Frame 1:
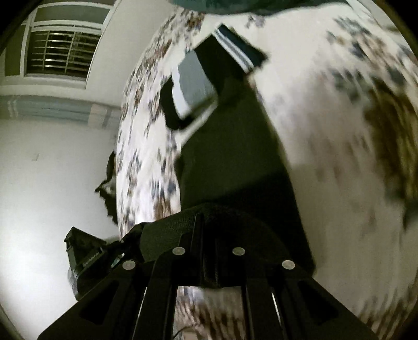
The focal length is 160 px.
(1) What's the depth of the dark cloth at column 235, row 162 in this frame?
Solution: 0.252 m.
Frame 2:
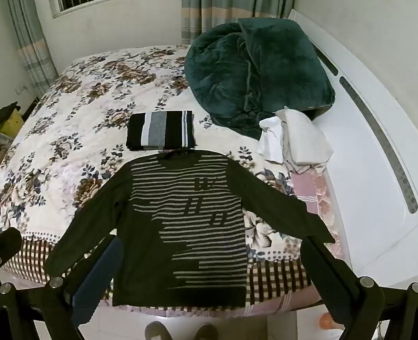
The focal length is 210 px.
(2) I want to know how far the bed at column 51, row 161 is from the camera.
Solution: 0.961 m.
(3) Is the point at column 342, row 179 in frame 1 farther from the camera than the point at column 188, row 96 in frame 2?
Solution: No.
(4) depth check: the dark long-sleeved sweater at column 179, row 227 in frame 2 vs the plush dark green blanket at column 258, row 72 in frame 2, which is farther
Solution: The plush dark green blanket.
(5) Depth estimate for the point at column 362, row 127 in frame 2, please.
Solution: 0.792 m.
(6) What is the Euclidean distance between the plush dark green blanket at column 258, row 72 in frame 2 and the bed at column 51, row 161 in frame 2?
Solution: 1.267 m.
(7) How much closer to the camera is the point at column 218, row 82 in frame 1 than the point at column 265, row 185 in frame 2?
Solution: 0.642 m.
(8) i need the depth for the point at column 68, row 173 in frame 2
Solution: 0.919 m.
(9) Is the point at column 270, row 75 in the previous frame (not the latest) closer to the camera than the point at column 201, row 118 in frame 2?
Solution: Yes.
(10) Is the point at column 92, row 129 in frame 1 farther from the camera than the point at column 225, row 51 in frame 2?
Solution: Yes.
